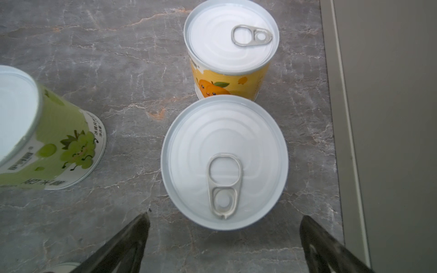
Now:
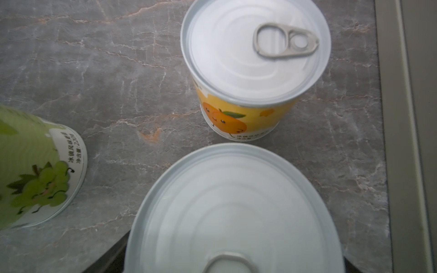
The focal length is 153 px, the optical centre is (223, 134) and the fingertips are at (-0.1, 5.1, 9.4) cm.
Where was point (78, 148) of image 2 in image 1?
[99, 125]
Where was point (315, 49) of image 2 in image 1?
[270, 40]
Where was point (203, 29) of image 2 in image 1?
[198, 29]
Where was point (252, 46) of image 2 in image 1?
[231, 39]
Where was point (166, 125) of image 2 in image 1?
[169, 106]
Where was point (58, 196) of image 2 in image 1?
[88, 160]
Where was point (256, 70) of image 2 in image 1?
[234, 54]
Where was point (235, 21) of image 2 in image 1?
[219, 24]
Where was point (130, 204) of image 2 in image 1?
[145, 165]
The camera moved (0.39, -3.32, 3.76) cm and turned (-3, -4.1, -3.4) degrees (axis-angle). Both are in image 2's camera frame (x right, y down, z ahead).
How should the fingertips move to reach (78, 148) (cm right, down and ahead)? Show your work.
Match in image 1: (99, 125)
Lens distortion: small
With the camera's turn undone = (99, 125) rotated by (3, 4.1, 3.4) degrees = (116, 111)
Parallax in x = 116 - 78 = 38 px
Pixels from centre = 116 - 223 = -107 px
Depth = (focal length * move right - pixels from centre * move ahead) / parallax = (153 * 0.39 - (-107) * 3.76) / 38 = (59.67 - (-402.32)) / 38 = 461.99 / 38 = 12.2 cm
Right of the camera = (x - centre x) * depth / focal length = (78 - 223) * 12.2 / 153 = -11.6 cm
Down from the camera = (y - centre y) * depth / focal length = (148 - 134) * 12.2 / 153 = 1.1 cm
Offset = (right, down, depth) - fingertips = (-11.6, 1.1, 12.2) - (-0.1, 5.1, 9.4) = (-11.5, -4.0, 2.8) cm
Between the fingers? no
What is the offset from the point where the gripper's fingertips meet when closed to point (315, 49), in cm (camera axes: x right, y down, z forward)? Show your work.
Match in image 1: (270, 40)
Lens distortion: small
With the camera's turn undone = (270, 40) rotated by (3, 4.1, 3.4) degrees = (290, 29)
Parallax in x = 290 - 315 = -25 px
Pixels from centre = 290 - 223 = 67 px
Depth = (focal length * move right - pixels from centre * move ahead) / parallax = (153 * 0.39 - 67 * 3.76) / (-25) = (59.67 - 251.92) / (-25) = -192.25 / (-25) = 7.7 cm
Right of the camera ≈ 4.6 cm
Down from the camera ≈ -4.0 cm
Offset = (right, down, depth) - fingertips = (4.6, -4.0, 7.7) - (-0.1, 5.1, 9.4) = (4.7, -9.1, -1.7) cm
Between the fingers? no
